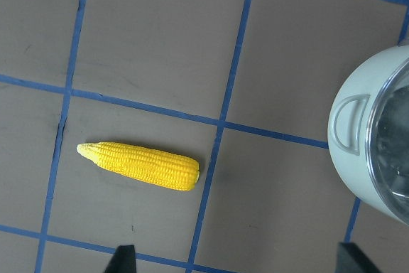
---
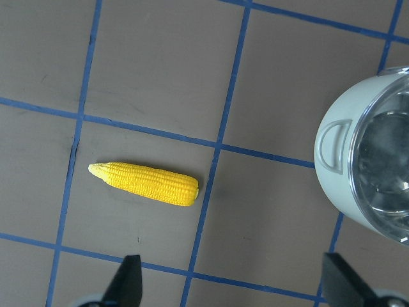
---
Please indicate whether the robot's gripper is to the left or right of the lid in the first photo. Left.
